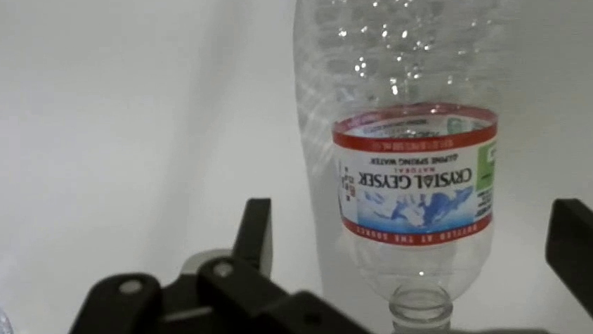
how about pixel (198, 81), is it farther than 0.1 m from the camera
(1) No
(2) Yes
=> (2)
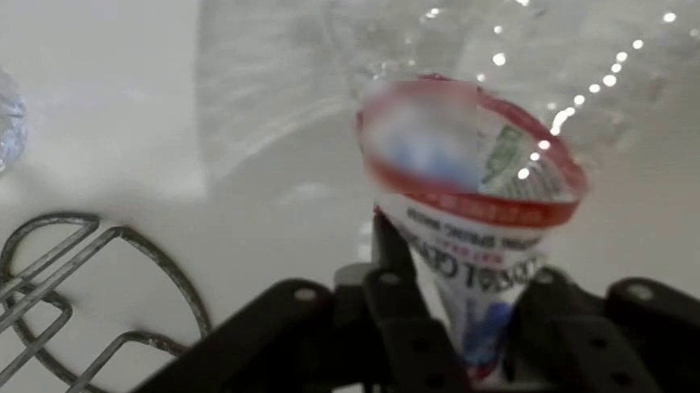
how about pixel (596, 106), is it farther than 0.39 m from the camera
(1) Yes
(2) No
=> (2)
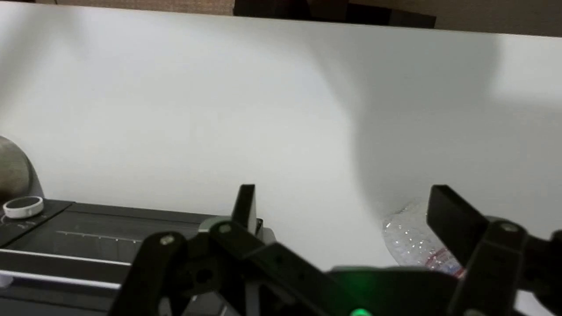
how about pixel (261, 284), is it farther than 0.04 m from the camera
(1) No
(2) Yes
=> (2)
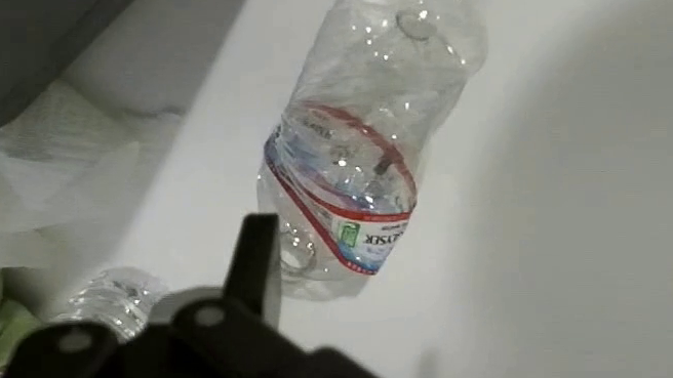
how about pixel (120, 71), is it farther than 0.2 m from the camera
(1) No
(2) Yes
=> (2)
